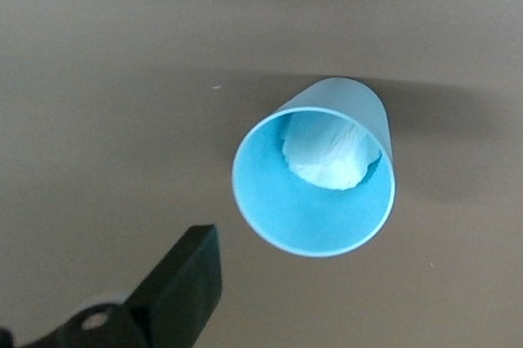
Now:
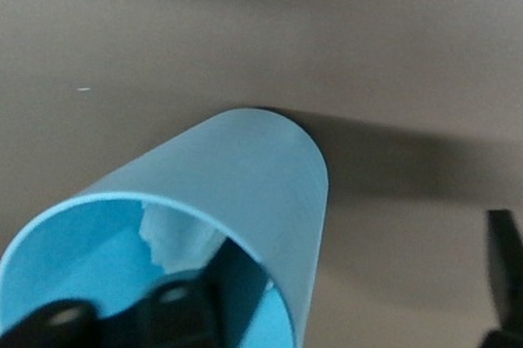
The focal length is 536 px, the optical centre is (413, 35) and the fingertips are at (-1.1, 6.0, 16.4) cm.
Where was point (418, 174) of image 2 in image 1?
[447, 115]
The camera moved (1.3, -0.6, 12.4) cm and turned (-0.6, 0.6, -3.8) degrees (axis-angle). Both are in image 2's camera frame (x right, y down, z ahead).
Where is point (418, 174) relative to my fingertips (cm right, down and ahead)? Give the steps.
In image 1: (447, 115)
Lens distortion: small
Without the rotation = (447, 115) rotated by (0.6, -0.6, 3.8) degrees = (436, 111)
Parallax in y = 111 - 174 = -63 px
Pixels from centre = 111 - 35 = 76 px
Depth = (focal length × move down - pixels from centre × move ahead) / parallax = (536 × (-0.6) - 76 × 12.4) / (-63) = (-321.6 - 942.4) / (-63) = -1264 / (-63) = 20.1 cm
Right of the camera = (x - centre x) × depth / focal length = (418 - 413) × 20.1 / 536 = 0.2 cm
Down from the camera = (y - centre y) × depth / focal length = (174 - 35) × 20.1 / 536 = 5.2 cm
Offset = (right, down, depth) - fingertips = (0.2, 5.2, 20.1) - (-1.1, 6.0, 16.4) = (1.3, -0.8, 3.7) cm
Between the fingers? no
